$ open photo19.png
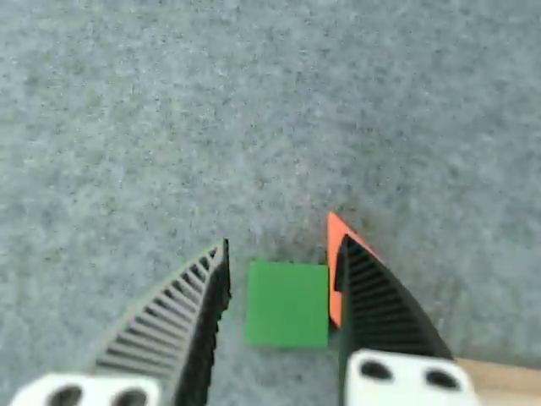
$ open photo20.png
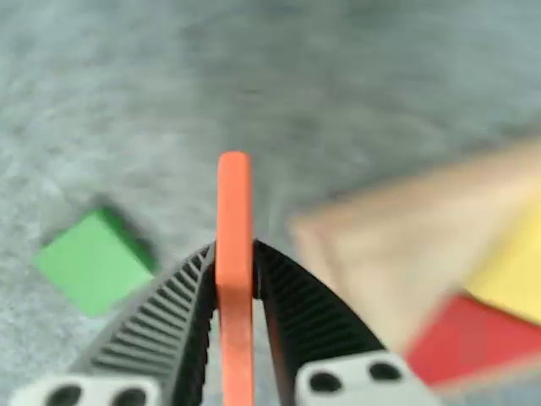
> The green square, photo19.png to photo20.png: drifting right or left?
left
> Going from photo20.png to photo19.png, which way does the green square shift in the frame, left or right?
right
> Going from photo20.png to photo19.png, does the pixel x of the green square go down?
no
